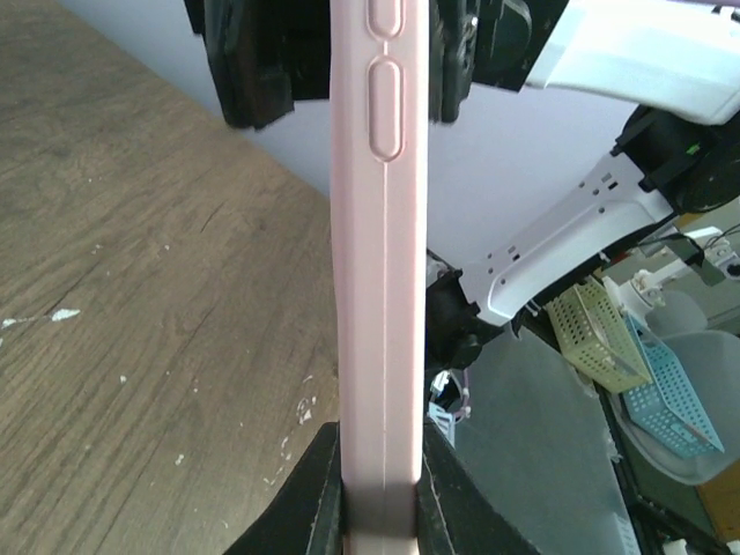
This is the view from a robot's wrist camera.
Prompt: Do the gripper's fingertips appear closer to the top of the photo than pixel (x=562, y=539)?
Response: yes

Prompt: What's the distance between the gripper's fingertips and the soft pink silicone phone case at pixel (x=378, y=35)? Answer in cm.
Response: 7.6

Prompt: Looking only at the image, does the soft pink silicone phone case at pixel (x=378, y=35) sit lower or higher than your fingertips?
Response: higher

